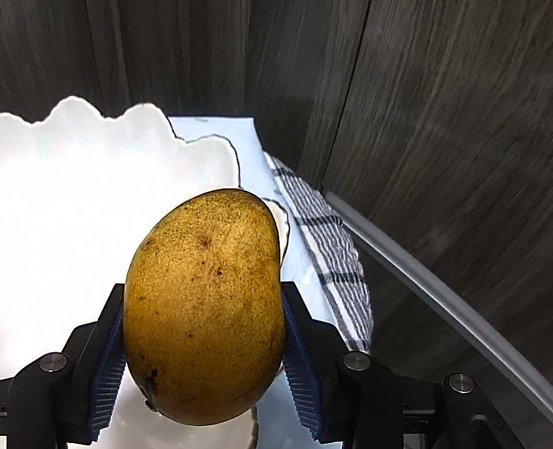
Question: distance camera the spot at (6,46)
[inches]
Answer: 13.4 inches

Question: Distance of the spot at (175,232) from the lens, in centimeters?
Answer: 10.3 centimeters

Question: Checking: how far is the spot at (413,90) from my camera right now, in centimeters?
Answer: 24.2 centimeters

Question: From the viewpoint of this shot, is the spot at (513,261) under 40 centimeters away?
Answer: yes

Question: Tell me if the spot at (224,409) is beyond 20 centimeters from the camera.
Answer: no

